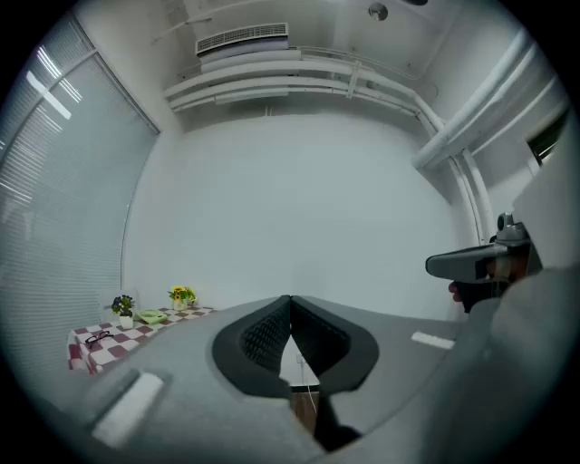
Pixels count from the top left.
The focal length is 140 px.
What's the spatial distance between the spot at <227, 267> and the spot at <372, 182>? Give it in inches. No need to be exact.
Somewhere around 55 in.
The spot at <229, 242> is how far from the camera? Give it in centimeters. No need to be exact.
Close to 96 cm.
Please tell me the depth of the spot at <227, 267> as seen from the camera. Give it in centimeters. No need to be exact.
Looks like 91 cm.
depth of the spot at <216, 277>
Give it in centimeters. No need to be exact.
Somewhere near 89 cm.
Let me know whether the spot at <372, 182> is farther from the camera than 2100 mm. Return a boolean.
false
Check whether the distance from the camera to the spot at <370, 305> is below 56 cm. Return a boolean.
false
